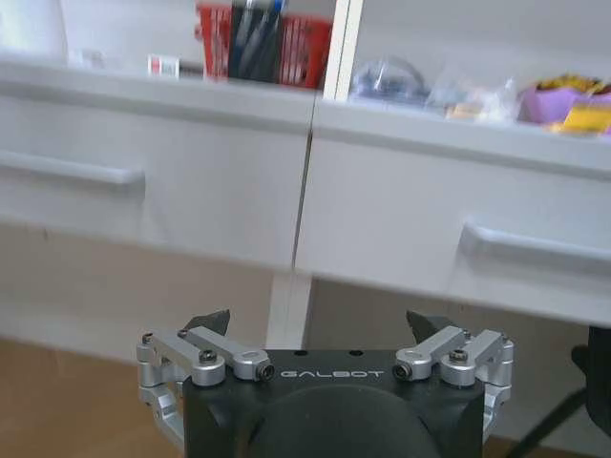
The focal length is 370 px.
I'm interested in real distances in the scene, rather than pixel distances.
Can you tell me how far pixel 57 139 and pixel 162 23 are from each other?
21.61 inches

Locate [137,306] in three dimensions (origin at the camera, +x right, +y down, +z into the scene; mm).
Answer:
(-417, 192, 946)

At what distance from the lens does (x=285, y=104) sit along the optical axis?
1.059ft

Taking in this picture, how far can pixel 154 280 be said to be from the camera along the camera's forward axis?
0.916 m

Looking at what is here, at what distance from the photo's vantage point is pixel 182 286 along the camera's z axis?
916 millimetres

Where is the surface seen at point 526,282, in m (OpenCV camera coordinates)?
(0.206, 0.048, 0.341)

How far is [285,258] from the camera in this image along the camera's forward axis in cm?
36.9

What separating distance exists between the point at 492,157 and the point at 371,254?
132mm

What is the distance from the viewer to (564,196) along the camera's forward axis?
318mm

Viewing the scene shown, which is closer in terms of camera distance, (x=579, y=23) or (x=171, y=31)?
(x=579, y=23)

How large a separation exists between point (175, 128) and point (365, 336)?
0.726 metres

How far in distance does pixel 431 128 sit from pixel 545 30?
1.871 feet

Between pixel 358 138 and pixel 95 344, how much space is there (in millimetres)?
968

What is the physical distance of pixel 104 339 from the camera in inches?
38.65

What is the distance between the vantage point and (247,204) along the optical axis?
35.5 centimetres

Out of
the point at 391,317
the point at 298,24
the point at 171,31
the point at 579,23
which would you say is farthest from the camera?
the point at 391,317

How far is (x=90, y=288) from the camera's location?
941 millimetres

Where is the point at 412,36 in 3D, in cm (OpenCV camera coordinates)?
(21.3, -37.4, 71.3)

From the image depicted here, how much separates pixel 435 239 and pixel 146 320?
0.839 metres

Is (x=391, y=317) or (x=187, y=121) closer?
(x=187, y=121)

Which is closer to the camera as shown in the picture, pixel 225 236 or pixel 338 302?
pixel 225 236

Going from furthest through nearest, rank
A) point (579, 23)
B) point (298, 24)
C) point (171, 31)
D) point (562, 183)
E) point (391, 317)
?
1. point (391, 317)
2. point (171, 31)
3. point (579, 23)
4. point (298, 24)
5. point (562, 183)

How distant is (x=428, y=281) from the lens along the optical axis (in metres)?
0.354
